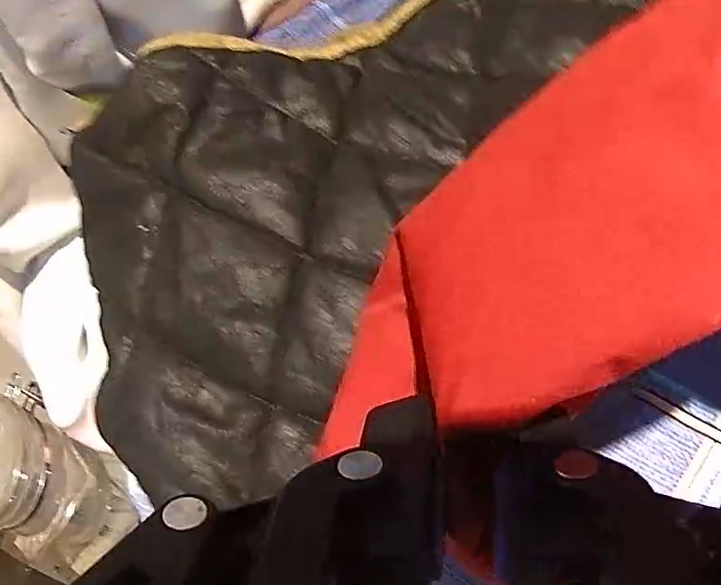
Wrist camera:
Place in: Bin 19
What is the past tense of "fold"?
Folded
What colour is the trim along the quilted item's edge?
Yellowish gold
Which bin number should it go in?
It should go in bin 19.
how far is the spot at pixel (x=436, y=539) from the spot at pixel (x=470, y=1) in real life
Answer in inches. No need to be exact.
approximately 12 inches
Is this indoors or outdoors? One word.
Indoors
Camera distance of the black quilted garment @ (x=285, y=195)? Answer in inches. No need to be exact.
approximately 10 inches
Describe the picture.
A black gripper is at a smooth red piece of fabric lying over a dark quilted item with a yellowish edge, with white and blue fabrics around them.
